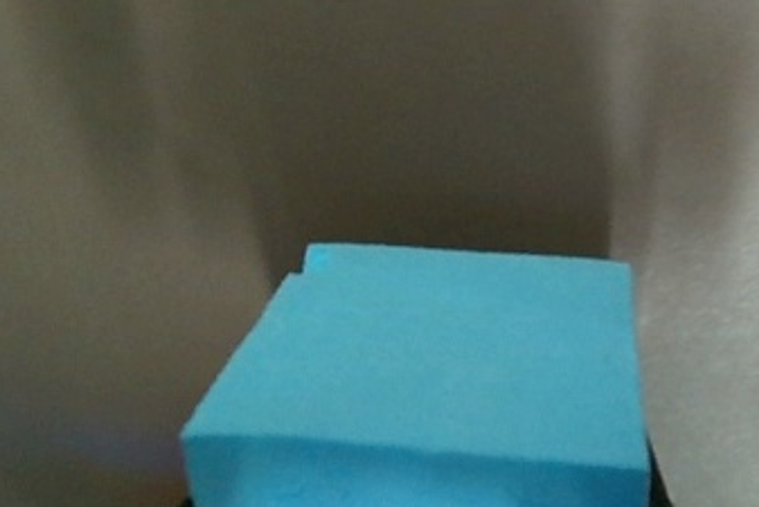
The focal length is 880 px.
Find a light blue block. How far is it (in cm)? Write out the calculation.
Location: (417, 465)
Edges: (190, 470), (647, 470)
Size in the image = 647 - 190 = 457 px
Physical size ~ 6.0 cm
Depth = focal length * physical size / size in the image = 880 * 6.0 / 457 = 11.6 cm
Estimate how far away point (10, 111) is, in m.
0.186
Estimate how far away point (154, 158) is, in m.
0.185
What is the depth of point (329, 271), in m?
0.154
